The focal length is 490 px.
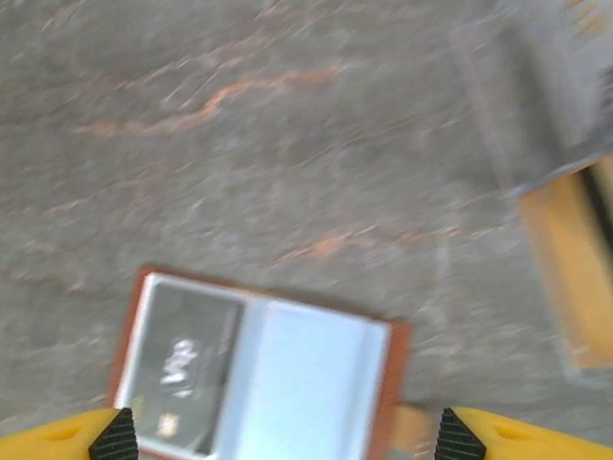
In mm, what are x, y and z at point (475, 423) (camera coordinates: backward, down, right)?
(-81, 32, 28)

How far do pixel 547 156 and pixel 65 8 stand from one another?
1.050 ft

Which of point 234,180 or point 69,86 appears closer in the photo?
point 234,180

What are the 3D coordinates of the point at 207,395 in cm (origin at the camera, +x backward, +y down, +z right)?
(-25.9, 9.0, -5.4)

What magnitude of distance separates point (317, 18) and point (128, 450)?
0.27 meters

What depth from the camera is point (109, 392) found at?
0.917ft

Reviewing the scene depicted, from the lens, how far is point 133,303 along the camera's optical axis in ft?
0.94

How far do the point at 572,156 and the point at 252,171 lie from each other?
164mm

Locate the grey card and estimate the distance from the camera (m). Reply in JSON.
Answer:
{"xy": [180, 369], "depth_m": 0.264}

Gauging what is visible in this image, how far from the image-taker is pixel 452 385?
0.810 feet

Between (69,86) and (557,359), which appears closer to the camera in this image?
(557,359)

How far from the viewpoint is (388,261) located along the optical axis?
263mm

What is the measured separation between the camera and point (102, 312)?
28.9 cm

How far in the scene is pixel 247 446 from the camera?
0.823 feet

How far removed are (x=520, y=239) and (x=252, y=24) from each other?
20.0 cm

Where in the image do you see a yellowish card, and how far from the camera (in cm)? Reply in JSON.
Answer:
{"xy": [584, 282], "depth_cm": 21.6}

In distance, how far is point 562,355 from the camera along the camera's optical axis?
240 millimetres

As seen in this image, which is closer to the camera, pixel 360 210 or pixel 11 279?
pixel 360 210

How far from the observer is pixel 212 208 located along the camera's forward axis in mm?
287

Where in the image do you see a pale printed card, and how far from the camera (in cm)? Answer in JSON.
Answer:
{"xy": [591, 64], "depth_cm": 21.1}
